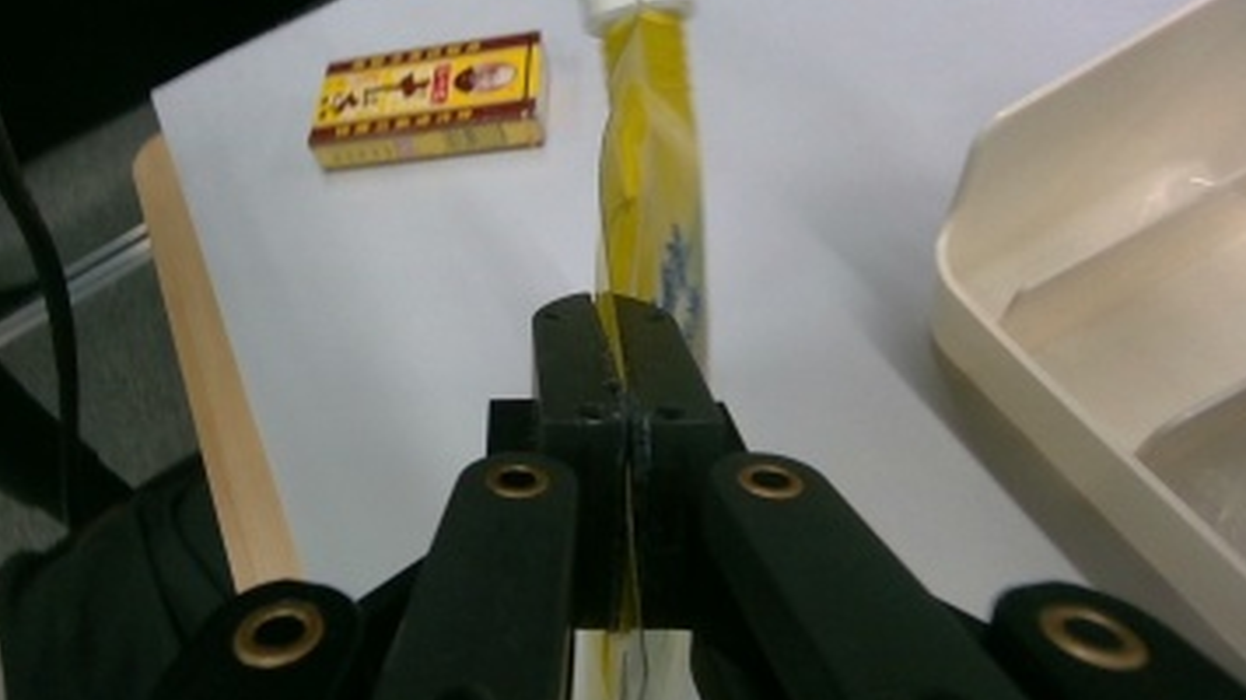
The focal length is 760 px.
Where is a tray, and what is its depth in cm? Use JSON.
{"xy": [1135, 323], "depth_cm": 26.3}
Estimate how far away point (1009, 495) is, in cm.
24.9
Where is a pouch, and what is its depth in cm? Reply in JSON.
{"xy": [642, 187], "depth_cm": 12.1}
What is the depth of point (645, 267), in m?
0.12
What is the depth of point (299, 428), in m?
0.33
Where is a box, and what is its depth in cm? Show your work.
Location: (432, 99)
Edge pixels: (313, 119), (542, 87)
Apparent span = sqrt((542 - 313)^2 + (119 - 87)^2) = 231 px
Physical span: about 12.2 cm
Distance from the camera = focal length * physical span / apparent span = 760 * 12.2 / 231 = 40.1 cm
